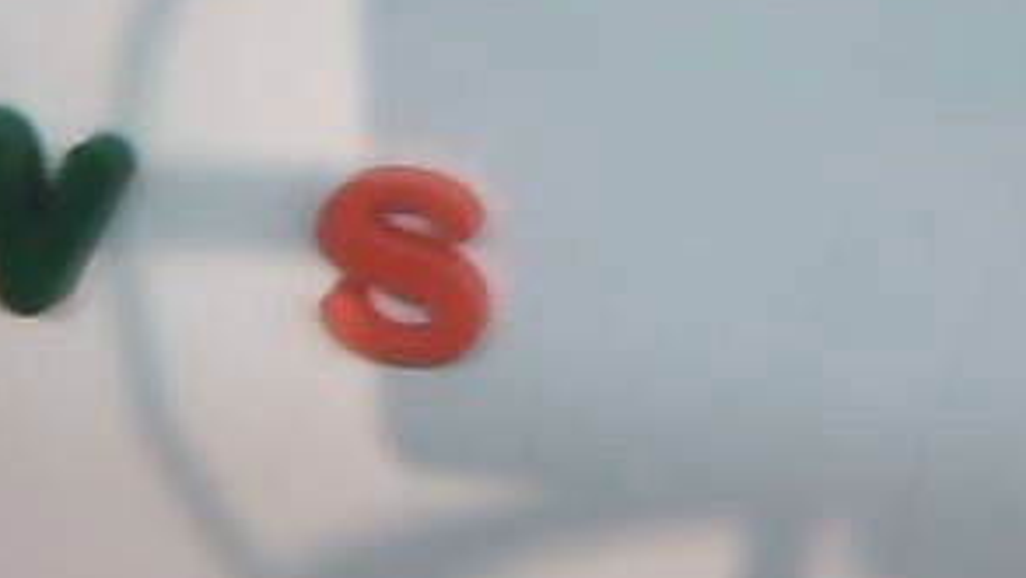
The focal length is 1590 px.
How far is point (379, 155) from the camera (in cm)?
18.8
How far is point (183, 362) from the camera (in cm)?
19.7
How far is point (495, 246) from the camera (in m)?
0.19
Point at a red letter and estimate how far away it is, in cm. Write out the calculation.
Location: (393, 222)
Endpoints: (395, 168), (410, 363)
Size in the image = sqrt((410 - 395)**2 + (363 - 168)**2) = 196 px
Physical size ~ 2.4 cm
Depth = focal length * physical size / size in the image = 1590 * 2.4 / 196 = 19.5 cm
